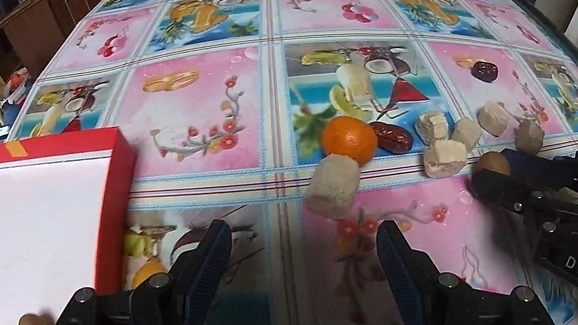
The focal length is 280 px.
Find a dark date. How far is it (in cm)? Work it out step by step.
Position in the image: (394, 138)
Edge pixels: (387, 151), (393, 124)
Size in pixels = sqrt((393 - 387)**2 + (151 - 124)**2) = 28 px
True size ~ 1.7 cm
Distance from the camera = focal length * true size / size in pixels = 280 * 1.7 / 28 = 17.0 cm
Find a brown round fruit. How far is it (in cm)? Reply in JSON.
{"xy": [493, 160], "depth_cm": 15.0}
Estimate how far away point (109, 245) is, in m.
0.117
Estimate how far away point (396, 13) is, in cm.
28.5
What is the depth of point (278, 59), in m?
0.229
